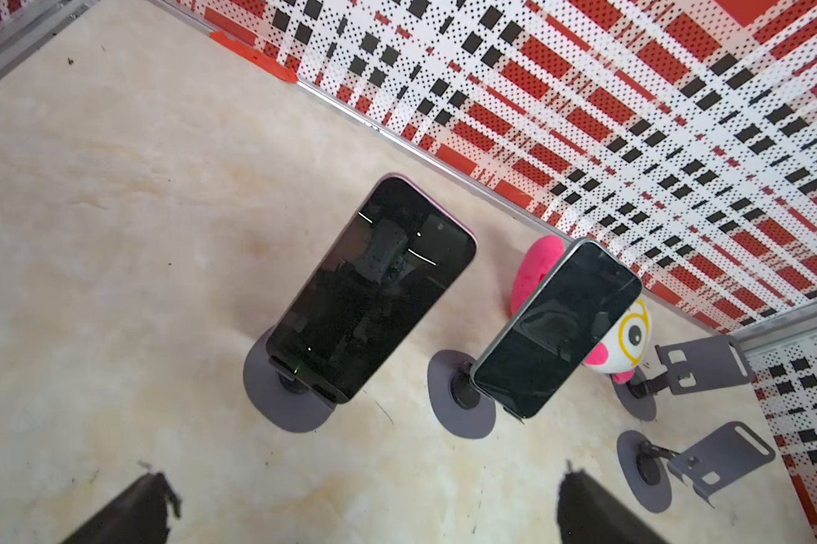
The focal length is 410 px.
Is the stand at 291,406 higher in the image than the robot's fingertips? yes
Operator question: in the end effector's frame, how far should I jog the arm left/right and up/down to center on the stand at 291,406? 5.4 centimetres left; 15.6 centimetres down
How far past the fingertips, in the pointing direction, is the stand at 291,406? about 18.7 centimetres
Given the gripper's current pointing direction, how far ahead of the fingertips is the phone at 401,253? about 16.1 centimetres
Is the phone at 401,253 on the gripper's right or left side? right
